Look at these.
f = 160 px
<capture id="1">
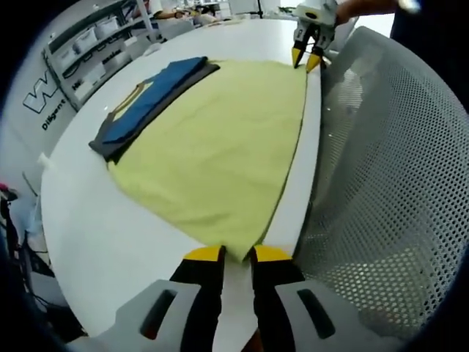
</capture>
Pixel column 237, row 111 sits 20 cm from the camera.
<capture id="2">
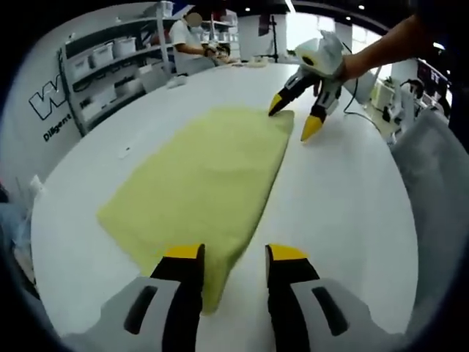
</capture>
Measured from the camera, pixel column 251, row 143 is 25 cm away.
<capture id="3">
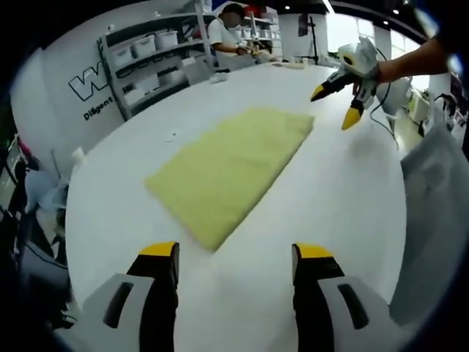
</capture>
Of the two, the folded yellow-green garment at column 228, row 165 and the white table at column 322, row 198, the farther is the folded yellow-green garment.
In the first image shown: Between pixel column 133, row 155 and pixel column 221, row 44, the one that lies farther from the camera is pixel column 221, row 44.
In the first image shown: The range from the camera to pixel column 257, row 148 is 17 cm.
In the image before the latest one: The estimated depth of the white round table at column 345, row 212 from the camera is 15 cm.
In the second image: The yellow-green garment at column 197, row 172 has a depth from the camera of 21 cm.
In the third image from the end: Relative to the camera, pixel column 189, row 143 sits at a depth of 18 cm.
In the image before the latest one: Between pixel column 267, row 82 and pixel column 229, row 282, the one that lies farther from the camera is pixel column 267, row 82.
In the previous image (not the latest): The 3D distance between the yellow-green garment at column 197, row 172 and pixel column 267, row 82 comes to 59 cm.
